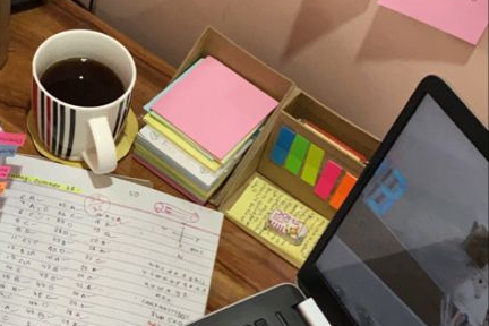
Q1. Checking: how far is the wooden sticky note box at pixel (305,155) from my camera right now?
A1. around 69.1 cm

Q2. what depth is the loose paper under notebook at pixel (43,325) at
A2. around 64.0 cm

